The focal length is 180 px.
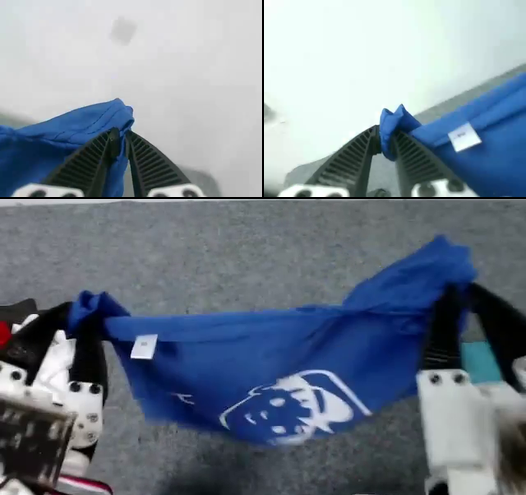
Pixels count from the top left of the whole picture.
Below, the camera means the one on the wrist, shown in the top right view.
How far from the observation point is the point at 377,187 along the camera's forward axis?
0.473 metres

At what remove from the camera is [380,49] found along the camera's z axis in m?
0.521

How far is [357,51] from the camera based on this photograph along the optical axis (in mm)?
513

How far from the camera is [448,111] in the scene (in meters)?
0.580

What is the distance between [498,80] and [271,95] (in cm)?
69.1

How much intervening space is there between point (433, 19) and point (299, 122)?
50.5 cm

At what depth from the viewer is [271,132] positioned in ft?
1.921

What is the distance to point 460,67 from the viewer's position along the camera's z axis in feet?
1.926

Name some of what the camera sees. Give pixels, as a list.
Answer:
- label (464,137)
- shirt (485,156)

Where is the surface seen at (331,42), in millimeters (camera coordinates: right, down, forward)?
(-166, -149, 491)

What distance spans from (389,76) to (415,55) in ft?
0.328

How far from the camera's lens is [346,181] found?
82 millimetres

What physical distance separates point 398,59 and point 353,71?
0.455 feet

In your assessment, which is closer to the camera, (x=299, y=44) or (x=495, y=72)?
(x=299, y=44)

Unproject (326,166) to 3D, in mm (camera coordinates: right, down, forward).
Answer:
(-33, 32, 89)

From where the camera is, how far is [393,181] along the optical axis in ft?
1.533

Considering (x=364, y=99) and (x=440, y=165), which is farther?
(x=364, y=99)

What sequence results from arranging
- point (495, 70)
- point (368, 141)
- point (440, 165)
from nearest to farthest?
1. point (440, 165)
2. point (368, 141)
3. point (495, 70)
